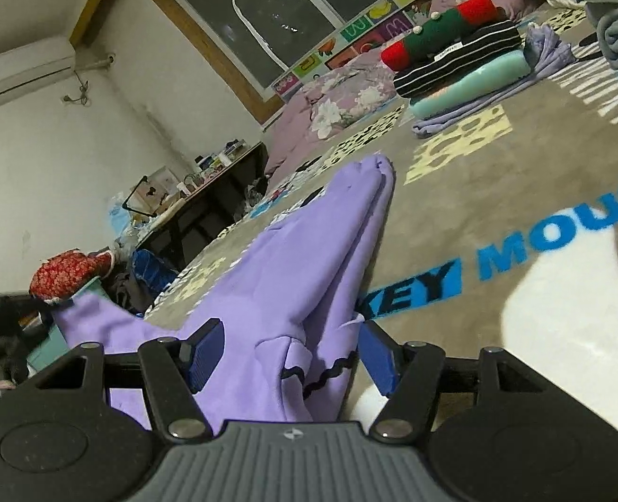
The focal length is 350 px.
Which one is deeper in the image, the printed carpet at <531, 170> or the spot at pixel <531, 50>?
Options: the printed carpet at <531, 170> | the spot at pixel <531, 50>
the spot at pixel <531, 50>
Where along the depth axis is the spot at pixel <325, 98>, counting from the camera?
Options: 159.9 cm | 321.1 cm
159.9 cm
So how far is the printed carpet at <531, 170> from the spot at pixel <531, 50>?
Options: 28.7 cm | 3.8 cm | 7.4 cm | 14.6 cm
28.7 cm
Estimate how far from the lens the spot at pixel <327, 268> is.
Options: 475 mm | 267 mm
267 mm
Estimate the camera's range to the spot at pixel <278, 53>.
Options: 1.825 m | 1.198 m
1.825 m
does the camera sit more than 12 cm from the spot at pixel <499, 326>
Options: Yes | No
Yes
